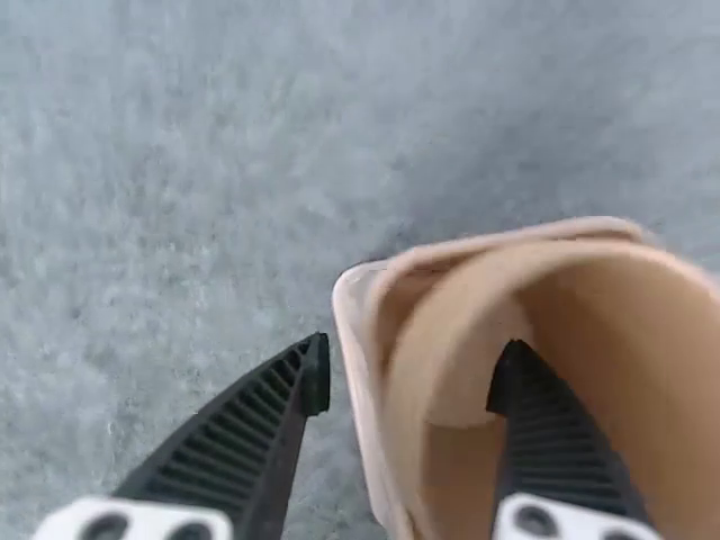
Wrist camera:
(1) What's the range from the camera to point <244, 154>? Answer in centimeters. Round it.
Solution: 27
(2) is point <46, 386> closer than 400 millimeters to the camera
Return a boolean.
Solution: true
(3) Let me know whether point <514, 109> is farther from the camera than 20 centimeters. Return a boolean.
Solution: true
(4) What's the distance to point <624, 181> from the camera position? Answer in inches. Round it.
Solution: 11
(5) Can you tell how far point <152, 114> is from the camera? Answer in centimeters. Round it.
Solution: 26
